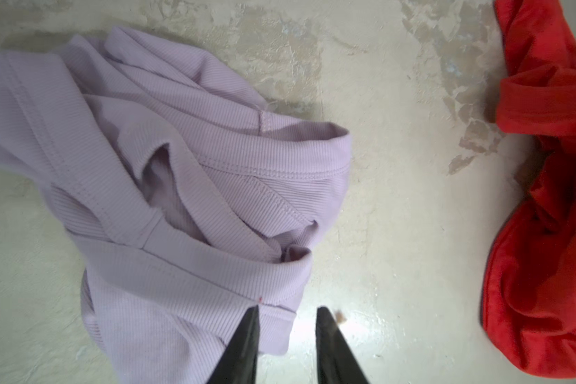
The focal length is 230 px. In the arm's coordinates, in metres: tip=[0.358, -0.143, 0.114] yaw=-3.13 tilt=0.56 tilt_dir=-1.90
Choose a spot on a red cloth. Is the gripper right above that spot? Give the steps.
Red cloth: at (558, 285)
Where the gripper would land: (272, 292)
Error right in the picture ≈ 0.243 m
Error up in the picture ≈ -0.020 m (as if seen from straight overhead; perspective puts the point's pixel above the landing spot)
Picture right, in the arm's axes = (cos(yaw), sin(yaw)) = (cos(-3.13), sin(-3.13)) = (-1.000, -0.012)
Picture up, in the arm's axes = (-sin(yaw), cos(yaw)) = (0.012, -1.000)
Move = error right × picture right + error up × picture up = 0.243 × (-1.000, -0.012) + (-0.020) × (0.012, -1.000) = (-0.243, 0.017) m
New position = tip + move = (0.358, -0.143) + (-0.243, 0.017) = (0.115, -0.126) m
Distance to move = √((-0.243)² + 0.017²) = 0.244 m
Lined up (within 0.02 m)? 0.244 ≥ 0.02, so no
